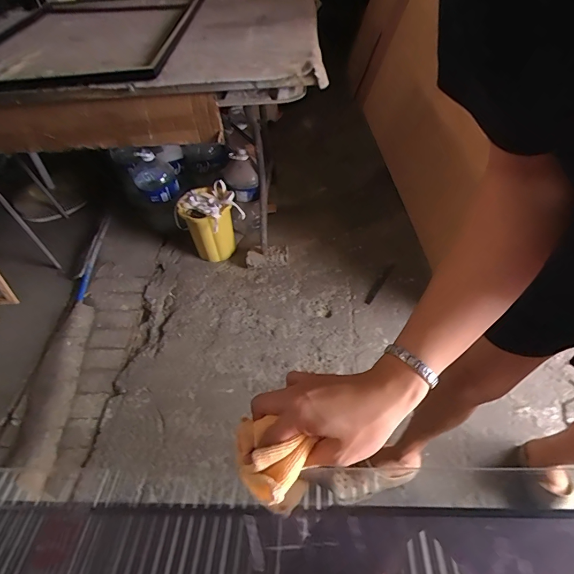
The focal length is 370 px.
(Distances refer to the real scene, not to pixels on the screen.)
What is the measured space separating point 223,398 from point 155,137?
0.857 meters

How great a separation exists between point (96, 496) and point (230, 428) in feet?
1.291

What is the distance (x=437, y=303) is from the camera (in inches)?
12.80

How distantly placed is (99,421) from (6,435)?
11.44 inches

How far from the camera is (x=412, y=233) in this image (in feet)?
5.463

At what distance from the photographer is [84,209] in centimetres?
212.7

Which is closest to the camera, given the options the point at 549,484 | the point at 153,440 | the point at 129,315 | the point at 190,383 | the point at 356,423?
the point at 356,423

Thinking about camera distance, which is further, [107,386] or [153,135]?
[107,386]

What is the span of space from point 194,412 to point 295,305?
1.759 feet

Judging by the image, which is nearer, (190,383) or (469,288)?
(469,288)

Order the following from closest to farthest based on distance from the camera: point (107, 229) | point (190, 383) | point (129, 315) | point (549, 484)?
1. point (549, 484)
2. point (190, 383)
3. point (129, 315)
4. point (107, 229)

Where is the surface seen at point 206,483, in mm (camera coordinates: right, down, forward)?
(-225, 552, 1040)

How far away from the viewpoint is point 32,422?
3.827ft

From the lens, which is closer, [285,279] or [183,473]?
[183,473]

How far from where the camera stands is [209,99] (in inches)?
43.30

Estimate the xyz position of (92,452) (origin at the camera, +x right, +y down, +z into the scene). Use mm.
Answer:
(-585, 497, 1112)

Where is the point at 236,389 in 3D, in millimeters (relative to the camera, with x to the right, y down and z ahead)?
(-163, 335, 1207)

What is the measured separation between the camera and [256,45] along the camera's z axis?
1160 mm

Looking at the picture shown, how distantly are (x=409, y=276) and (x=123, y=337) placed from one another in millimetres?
1142

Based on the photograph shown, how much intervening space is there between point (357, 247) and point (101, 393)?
1.157 m

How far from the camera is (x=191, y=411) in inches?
46.38

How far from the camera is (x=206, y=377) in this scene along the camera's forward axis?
126.0cm

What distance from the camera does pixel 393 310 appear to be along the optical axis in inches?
54.33
